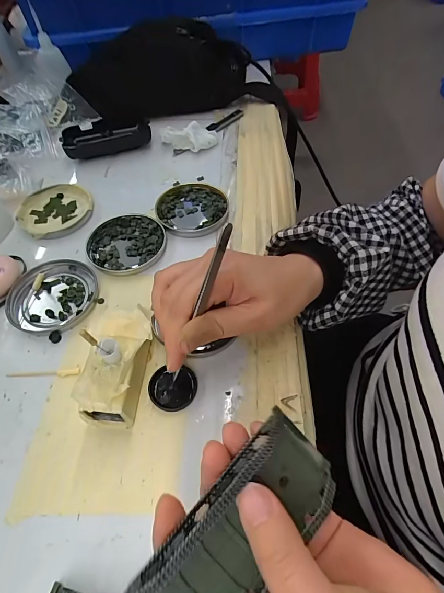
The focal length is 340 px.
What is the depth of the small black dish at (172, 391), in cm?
26.0
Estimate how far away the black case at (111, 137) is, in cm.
45.2
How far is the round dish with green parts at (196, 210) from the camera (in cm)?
37.6
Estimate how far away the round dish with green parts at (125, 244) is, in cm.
34.9
